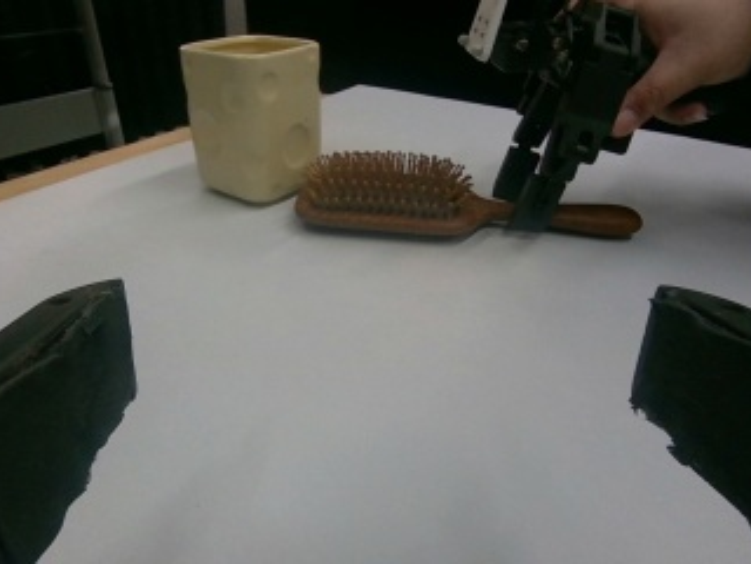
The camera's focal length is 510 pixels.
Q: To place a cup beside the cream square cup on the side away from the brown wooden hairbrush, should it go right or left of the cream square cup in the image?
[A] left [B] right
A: A
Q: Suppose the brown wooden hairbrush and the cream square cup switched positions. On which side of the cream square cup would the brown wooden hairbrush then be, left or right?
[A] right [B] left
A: B
